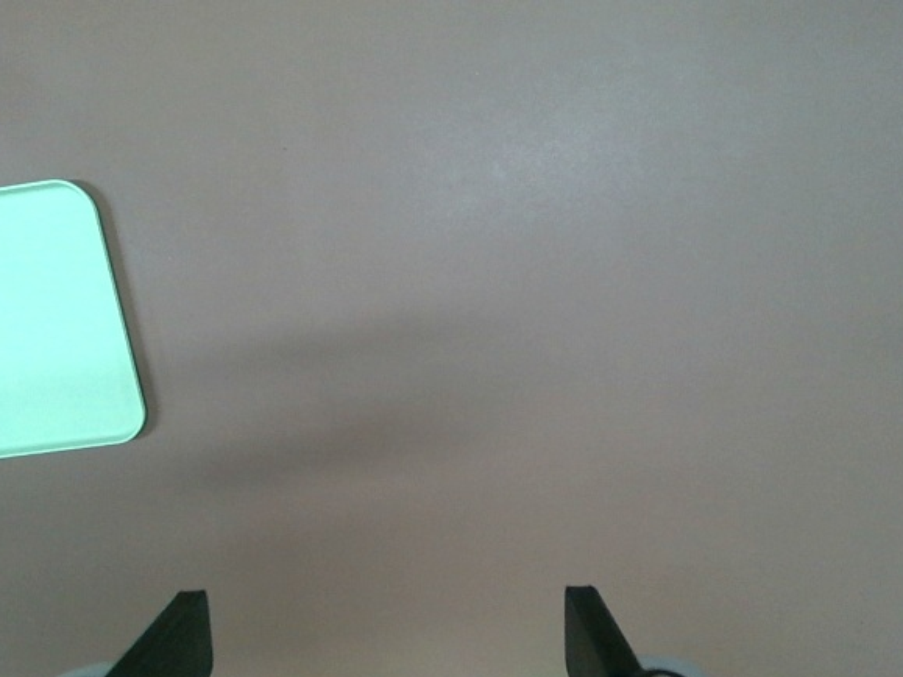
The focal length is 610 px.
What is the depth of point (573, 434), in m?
0.619
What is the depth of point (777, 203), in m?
0.563
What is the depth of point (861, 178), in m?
0.555
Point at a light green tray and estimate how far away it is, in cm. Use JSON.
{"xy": [30, 373], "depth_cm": 61.7}
